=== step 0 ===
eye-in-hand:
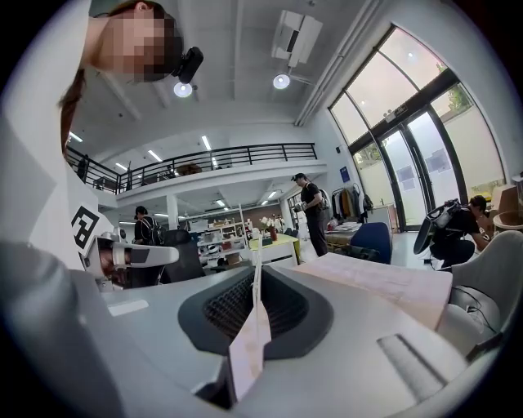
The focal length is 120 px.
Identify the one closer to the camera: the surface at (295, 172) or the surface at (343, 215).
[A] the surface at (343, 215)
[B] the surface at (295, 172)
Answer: A
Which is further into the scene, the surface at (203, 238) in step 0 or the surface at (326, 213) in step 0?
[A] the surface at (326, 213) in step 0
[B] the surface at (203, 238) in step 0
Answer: A
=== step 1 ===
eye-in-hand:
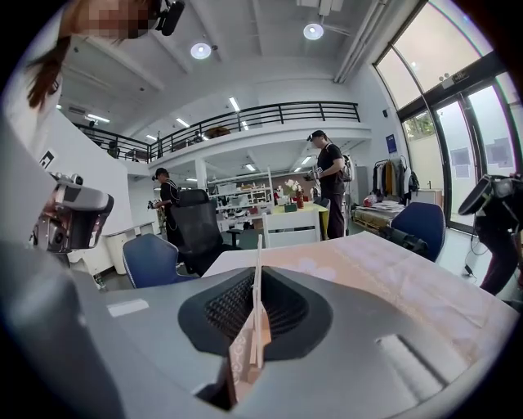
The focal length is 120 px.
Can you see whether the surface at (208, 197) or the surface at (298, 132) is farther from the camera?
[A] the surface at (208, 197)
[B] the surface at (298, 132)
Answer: B
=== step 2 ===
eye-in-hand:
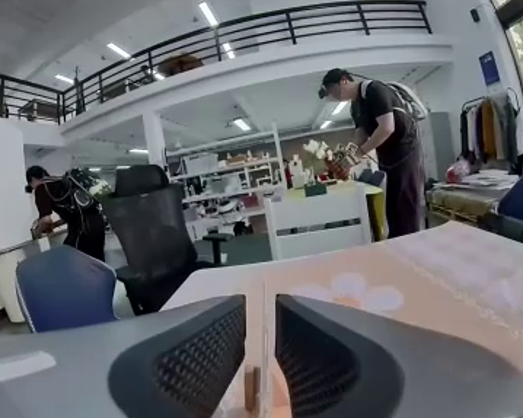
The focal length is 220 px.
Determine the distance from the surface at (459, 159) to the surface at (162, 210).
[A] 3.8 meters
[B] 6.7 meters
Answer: A
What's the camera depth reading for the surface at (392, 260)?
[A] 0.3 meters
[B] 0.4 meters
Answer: B
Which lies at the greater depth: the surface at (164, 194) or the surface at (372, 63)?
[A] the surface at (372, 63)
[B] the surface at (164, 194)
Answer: A
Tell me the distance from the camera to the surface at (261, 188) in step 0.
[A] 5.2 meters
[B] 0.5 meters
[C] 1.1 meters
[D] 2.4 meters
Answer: A
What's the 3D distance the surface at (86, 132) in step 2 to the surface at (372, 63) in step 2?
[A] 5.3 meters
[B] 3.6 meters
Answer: A
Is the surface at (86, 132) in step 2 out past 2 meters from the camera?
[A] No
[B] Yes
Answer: B
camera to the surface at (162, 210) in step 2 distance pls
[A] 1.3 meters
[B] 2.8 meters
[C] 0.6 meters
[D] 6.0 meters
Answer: A
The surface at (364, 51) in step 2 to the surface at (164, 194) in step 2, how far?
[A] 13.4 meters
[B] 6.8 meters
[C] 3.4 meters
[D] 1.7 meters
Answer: C
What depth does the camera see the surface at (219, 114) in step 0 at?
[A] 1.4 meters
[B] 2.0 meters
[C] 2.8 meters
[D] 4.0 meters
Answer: D
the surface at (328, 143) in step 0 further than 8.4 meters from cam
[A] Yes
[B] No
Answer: B
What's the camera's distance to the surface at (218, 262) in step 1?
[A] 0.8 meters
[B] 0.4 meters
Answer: B
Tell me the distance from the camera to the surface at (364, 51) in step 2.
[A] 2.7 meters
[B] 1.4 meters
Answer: A
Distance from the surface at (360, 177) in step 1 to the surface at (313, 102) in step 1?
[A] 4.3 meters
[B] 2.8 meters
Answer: B
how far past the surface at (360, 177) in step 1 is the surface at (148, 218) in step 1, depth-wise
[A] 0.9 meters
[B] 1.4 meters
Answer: B
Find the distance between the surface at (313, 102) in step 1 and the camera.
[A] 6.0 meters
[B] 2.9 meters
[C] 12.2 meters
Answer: B
